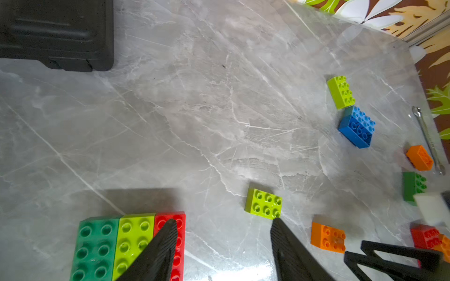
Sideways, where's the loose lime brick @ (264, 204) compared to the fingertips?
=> About 58 millimeters to the right, I think.
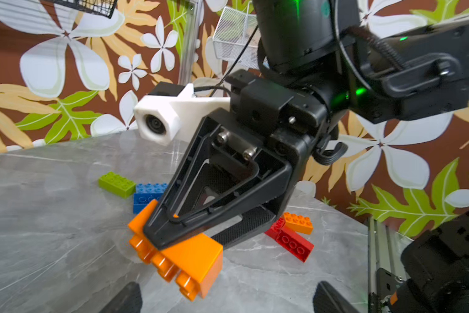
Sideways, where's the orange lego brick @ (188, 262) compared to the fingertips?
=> About 24 millimeters to the left, I think.
